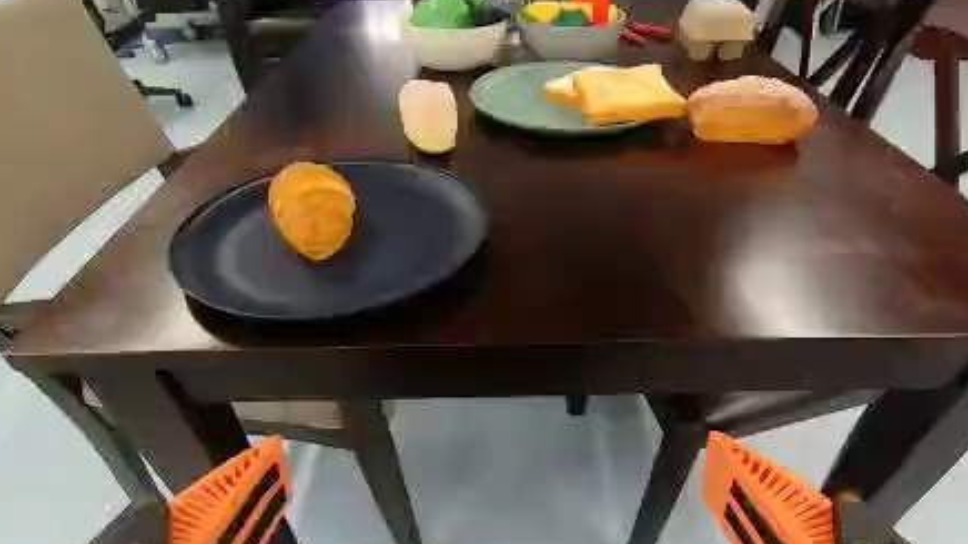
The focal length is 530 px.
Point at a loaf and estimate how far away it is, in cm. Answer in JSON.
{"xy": [751, 114], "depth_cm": 56.5}
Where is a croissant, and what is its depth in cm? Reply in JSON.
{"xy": [311, 212], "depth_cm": 40.6}
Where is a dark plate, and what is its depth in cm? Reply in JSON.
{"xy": [414, 240], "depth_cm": 43.3}
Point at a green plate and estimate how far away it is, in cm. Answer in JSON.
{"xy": [527, 109], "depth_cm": 65.5}
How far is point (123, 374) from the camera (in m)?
0.355
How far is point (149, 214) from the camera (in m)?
0.477
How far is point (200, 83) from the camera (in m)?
3.091
